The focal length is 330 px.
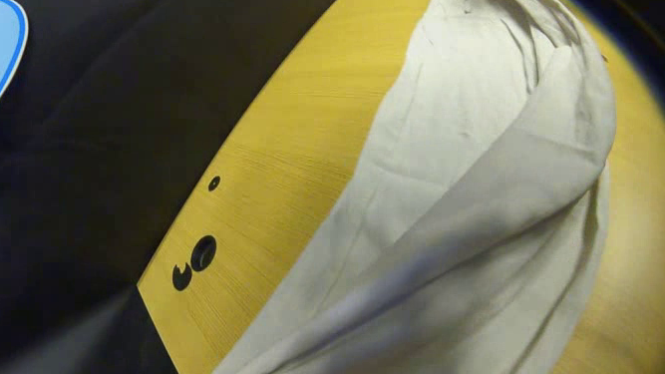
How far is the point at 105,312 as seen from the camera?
0.42 meters

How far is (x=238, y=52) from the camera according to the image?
19.85 inches

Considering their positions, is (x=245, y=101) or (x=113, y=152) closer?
(x=113, y=152)

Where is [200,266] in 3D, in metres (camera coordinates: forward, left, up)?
(0.409, 0.185, -0.127)

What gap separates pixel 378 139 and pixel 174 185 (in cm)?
35.2

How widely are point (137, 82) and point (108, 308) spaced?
1.489 ft

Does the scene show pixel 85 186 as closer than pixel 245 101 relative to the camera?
Yes

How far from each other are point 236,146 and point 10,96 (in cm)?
38.4

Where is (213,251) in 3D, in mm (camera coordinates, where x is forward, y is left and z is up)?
(413, 165, -102)

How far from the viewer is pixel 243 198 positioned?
0.45m

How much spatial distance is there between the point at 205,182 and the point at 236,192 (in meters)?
0.11

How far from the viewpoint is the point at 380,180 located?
325 mm

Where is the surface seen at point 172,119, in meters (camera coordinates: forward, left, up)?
(0.438, 0.230, 0.129)

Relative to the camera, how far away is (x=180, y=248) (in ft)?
1.54

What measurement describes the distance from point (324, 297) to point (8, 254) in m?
0.40

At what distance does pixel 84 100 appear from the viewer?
296mm

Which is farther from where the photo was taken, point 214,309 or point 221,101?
point 221,101

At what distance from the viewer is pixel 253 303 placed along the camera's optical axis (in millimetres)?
316

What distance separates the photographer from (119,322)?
17.05 inches

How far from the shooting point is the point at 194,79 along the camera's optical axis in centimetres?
44.6

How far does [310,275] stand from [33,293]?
0.41m
